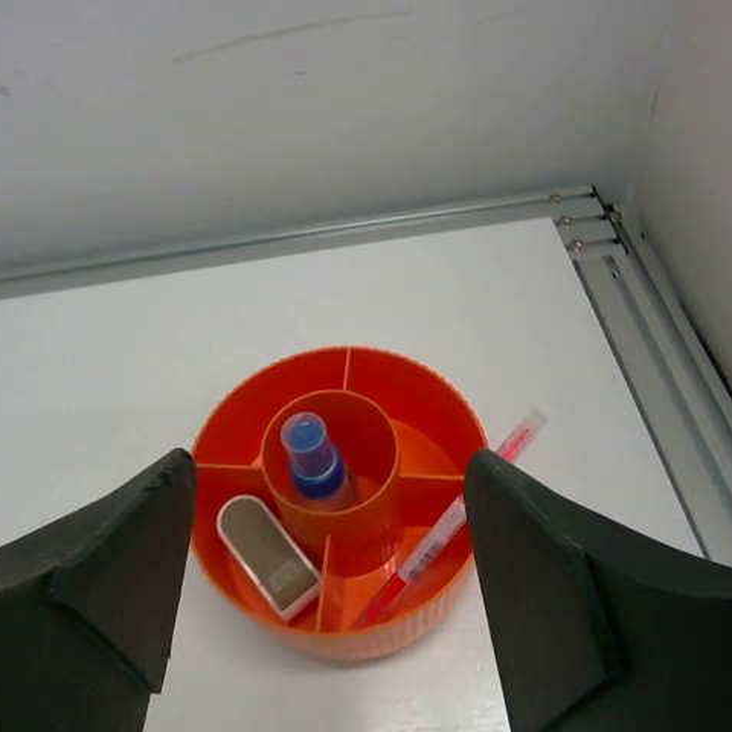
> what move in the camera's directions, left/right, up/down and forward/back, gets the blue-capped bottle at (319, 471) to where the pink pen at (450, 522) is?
right: 58 millimetres, down: 29 millimetres, forward: 36 millimetres
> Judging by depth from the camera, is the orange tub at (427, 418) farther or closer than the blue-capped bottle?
farther
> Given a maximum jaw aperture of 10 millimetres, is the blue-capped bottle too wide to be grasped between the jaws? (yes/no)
yes
